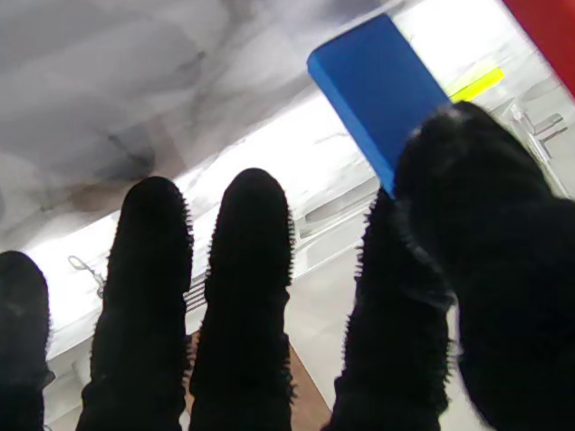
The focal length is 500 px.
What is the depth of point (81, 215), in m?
0.121
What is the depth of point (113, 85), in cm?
7.2
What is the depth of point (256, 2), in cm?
7.3
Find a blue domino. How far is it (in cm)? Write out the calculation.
Location: (375, 90)
Edges: (345, 128), (430, 73)
Apparent size = √((430 − 345)² + (128 − 73)²) = 101 px
Physical size ≈ 2.2 cm
Depth = focal length × physical size / apparent size = 500 × 2.2 / 101 = 10.9 cm
